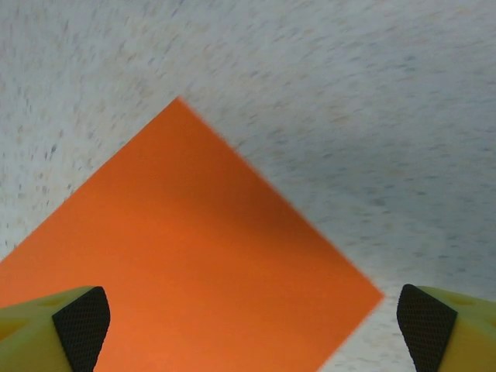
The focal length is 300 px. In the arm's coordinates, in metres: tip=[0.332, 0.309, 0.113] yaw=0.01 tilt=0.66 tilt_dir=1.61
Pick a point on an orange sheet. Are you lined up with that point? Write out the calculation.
Orange sheet: at (219, 280)
Where the gripper would land if lowered straight down: (256, 276)
Gap right in the image ≈ -0.023 m
Gap up in the image ≈ -0.004 m
Image right, in the arm's axes = (cos(yaw), sin(yaw)) = (cos(0.01), sin(0.01)) = (1.000, 0.010)
Image up, in the arm's axes = (-sin(yaw), cos(yaw)) = (-0.010, 1.000)
Move = gap right · image right + gap up · image up = -0.023 · (1.000, 0.010) + (-0.004) · (-0.010, 1.000) = (-0.023, -0.004) m
New position = tip + move = (0.332, 0.309) + (-0.023, -0.004) = (0.309, 0.305) m
Distance to move = √((-0.023)² + (-0.004)²) = 0.023 m
Lined up (within 0.02 m)? 0.023 ≥ 0.02, so no
